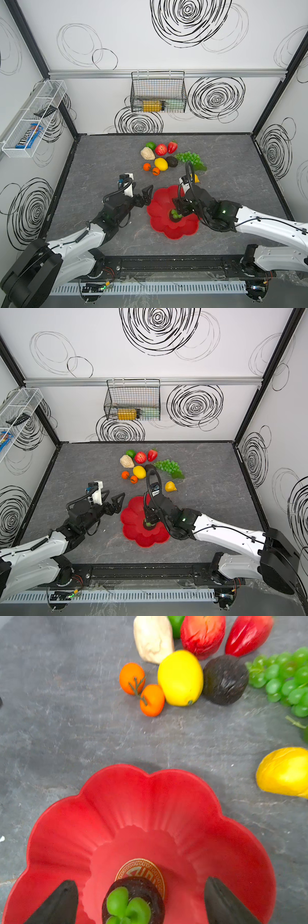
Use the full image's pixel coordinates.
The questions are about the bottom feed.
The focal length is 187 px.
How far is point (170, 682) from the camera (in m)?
0.269
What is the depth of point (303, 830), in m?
0.216
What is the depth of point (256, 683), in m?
0.282
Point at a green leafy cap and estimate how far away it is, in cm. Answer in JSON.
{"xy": [133, 910], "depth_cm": 15.9}
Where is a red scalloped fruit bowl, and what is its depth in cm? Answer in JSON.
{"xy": [139, 803], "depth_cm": 23.3}
